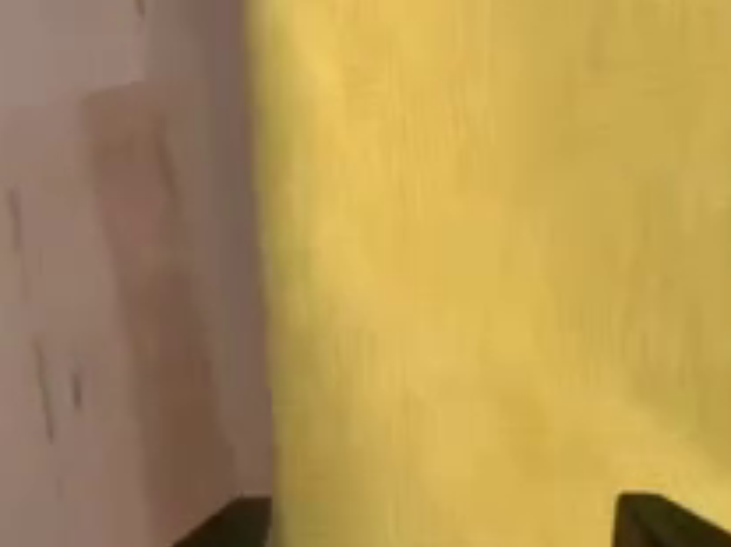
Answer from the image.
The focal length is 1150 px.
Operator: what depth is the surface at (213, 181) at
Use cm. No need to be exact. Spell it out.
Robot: Eighteen centimetres.
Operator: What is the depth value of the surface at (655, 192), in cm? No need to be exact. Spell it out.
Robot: Sixteen centimetres.
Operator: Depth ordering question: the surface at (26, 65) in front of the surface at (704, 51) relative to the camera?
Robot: Nope.
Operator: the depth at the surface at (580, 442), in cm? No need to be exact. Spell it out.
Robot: Sixteen centimetres.
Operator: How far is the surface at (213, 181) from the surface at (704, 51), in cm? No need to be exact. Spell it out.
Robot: Seven centimetres.
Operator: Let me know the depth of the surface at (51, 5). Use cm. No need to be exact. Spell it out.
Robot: Nineteen centimetres.
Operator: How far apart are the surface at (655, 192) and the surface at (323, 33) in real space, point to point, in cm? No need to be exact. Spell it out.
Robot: Five centimetres.
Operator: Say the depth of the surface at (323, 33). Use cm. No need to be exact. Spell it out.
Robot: Seventeen centimetres.
